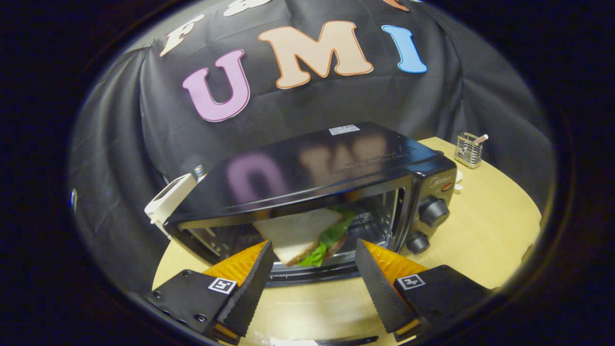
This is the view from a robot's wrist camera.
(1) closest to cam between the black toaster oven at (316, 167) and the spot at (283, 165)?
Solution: The black toaster oven at (316, 167)
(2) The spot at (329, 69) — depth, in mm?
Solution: 459 mm
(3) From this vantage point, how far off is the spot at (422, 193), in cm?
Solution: 11.4 cm
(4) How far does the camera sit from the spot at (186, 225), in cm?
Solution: 13.1 cm
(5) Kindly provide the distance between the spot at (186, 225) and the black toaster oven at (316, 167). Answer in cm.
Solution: 15.5 cm
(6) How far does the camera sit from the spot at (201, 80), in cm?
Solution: 45.5 cm
